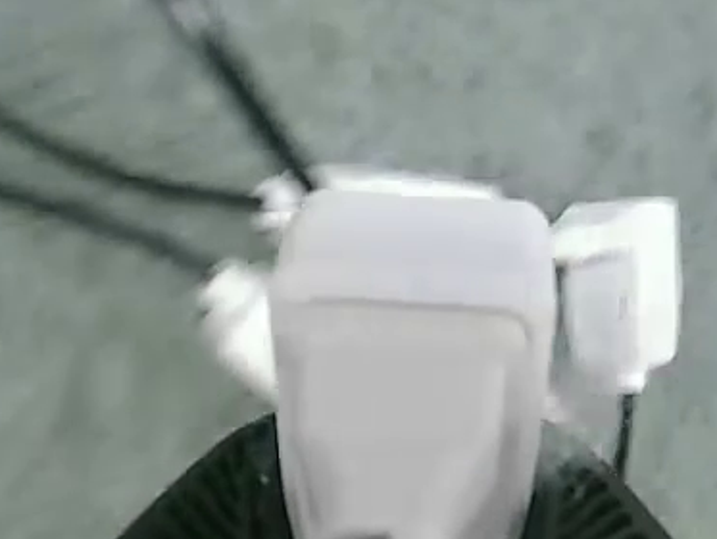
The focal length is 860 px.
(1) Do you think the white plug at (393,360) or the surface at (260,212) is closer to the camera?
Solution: The white plug at (393,360).
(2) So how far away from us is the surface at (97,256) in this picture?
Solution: 20.0 centimeters.
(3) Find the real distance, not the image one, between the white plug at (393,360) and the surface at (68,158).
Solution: 11.9 centimeters.
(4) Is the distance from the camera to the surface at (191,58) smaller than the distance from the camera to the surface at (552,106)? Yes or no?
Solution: Yes.
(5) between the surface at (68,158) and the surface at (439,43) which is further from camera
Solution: The surface at (439,43).
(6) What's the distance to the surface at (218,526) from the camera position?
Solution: 10.2 centimeters.
